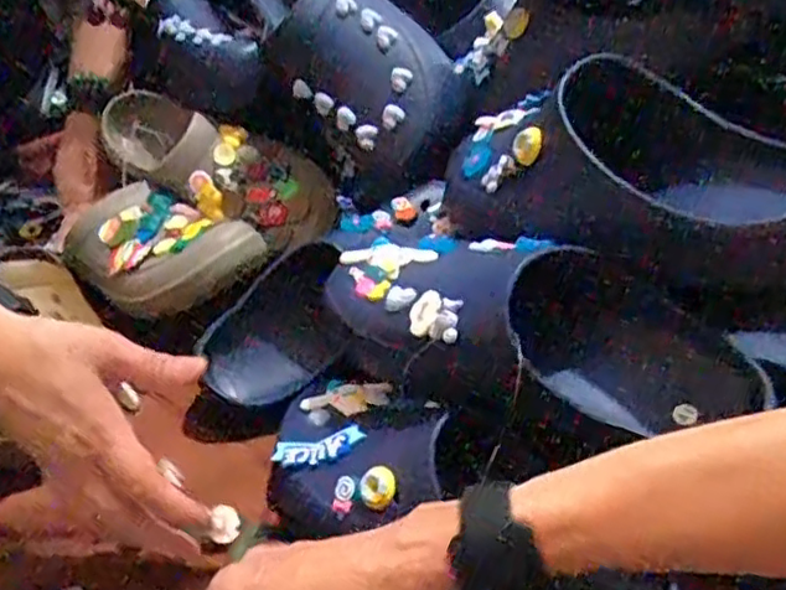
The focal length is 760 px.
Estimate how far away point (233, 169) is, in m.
0.697
